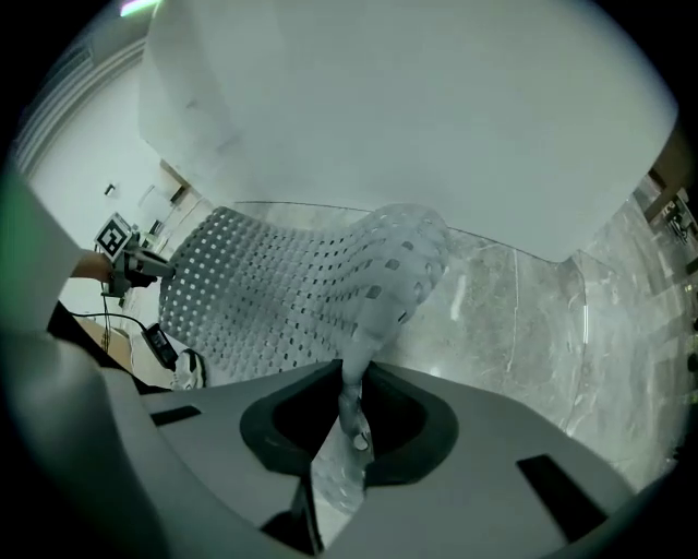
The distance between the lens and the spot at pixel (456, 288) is 22.1 cm.
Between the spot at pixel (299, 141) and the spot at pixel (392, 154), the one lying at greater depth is the spot at pixel (299, 141).
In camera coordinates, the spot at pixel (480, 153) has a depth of 13.4 cm.
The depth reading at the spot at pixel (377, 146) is 19.3 cm.
